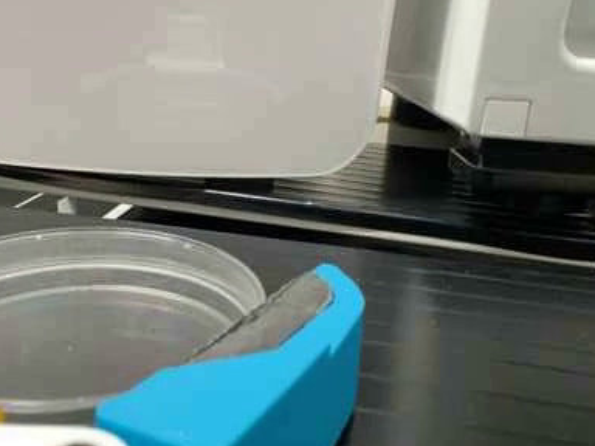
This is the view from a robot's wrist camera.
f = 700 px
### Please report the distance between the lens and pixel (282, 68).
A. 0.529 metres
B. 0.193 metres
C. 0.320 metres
C

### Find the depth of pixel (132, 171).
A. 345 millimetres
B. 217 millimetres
A

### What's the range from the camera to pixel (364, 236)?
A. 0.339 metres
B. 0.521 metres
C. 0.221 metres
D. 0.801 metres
A

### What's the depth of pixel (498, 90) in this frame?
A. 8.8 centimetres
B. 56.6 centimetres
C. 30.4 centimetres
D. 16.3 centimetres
C

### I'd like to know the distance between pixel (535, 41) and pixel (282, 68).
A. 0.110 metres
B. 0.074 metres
A

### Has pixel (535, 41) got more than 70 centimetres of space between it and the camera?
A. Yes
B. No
B

